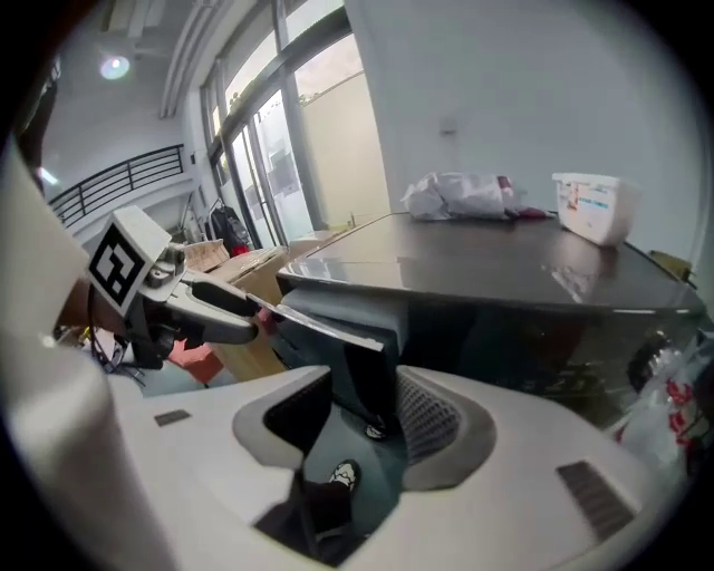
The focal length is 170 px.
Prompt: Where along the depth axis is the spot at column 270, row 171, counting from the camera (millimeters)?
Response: Relative to the camera, the spot at column 270, row 171 sits at a depth of 1697 mm.

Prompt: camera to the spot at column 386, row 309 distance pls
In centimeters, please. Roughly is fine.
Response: From the lens, the spot at column 386, row 309 is about 14 cm away.

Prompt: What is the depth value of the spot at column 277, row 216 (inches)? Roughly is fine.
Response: The z-distance from the camera to the spot at column 277, row 216 is 79 in.

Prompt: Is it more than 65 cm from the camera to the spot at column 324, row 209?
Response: Yes.

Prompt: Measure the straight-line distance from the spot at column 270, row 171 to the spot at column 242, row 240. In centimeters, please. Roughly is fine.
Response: In the real scene, the spot at column 270, row 171 and the spot at column 242, row 240 are separated by 109 cm, point to point.

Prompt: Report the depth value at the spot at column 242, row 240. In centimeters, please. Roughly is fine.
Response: The spot at column 242, row 240 has a depth from the camera of 215 cm.

